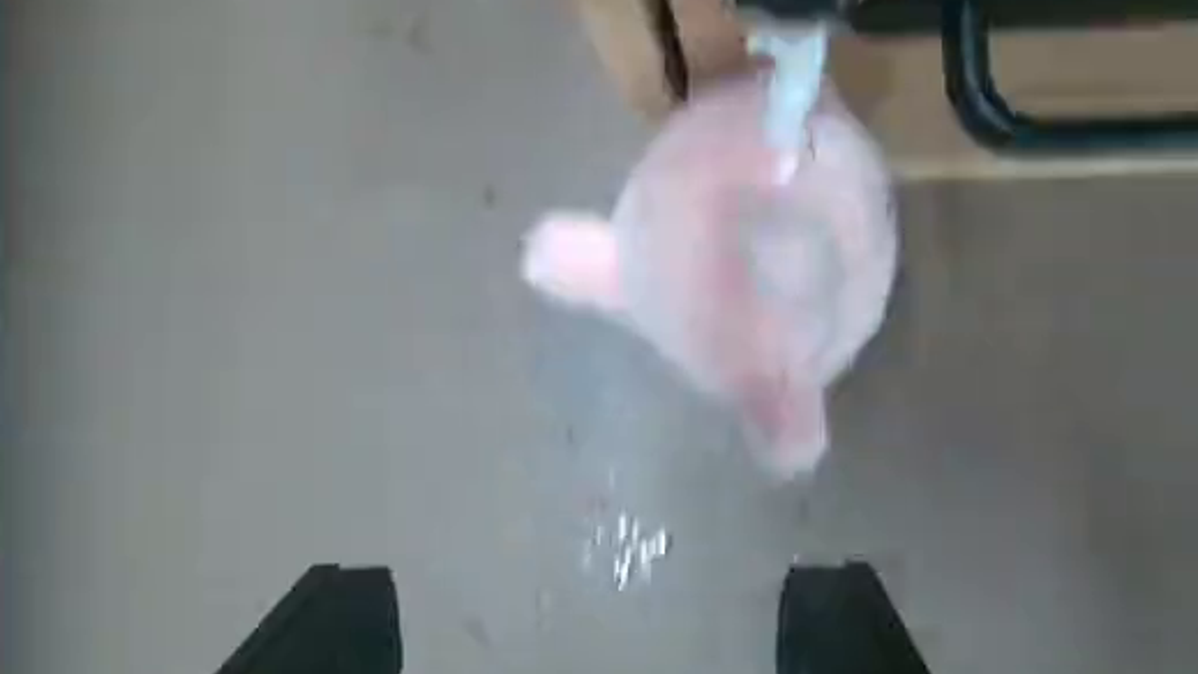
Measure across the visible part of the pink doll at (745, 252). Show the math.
Physical size ≈ 7.1 cm
Opposite edges: (665, 358), (851, 116)
Size in pixels = √((851 - 665)² + (358 - 116)²) = 305 px
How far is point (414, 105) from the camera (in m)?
0.456
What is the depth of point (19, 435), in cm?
47.2
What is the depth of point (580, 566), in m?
0.443
